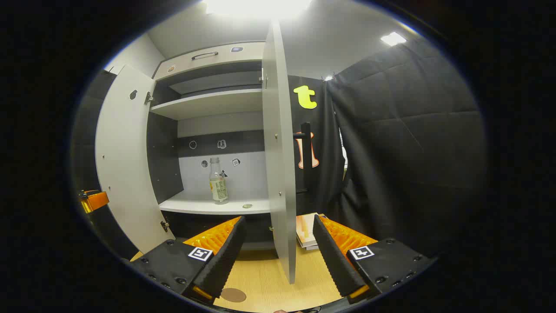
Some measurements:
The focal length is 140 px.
| measured depth of the surface at (331, 68) | 111.6 cm. |
| distance camera to the surface at (312, 132) | 106.5 cm. |
| the surface at (388, 131) depth value | 59.8 cm. |
